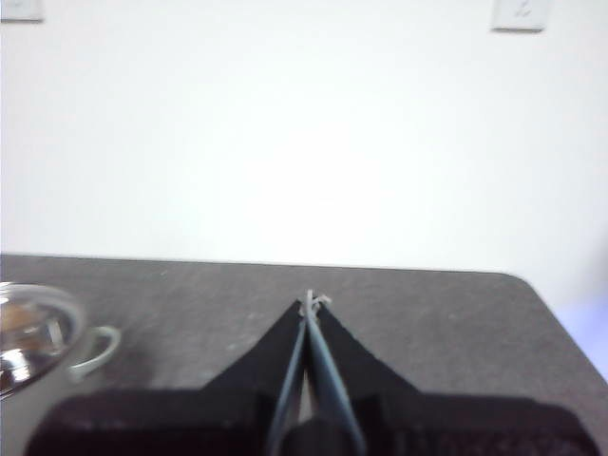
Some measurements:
estimated depth of the point at [73, 63] ... 0.750 metres
depth of the point at [586, 417] ... 0.561 metres
the point at [571, 144] depth value ... 0.779 metres
3D dist the point at [571, 144] to the point at [44, 194] ... 1.011 metres
depth to the point at [196, 299] ... 0.782 metres
lens-to-point at [44, 194] distance ... 0.860 metres
depth of the point at [543, 168] ... 0.801 metres
the point at [17, 266] z distance from camera ... 0.868 metres
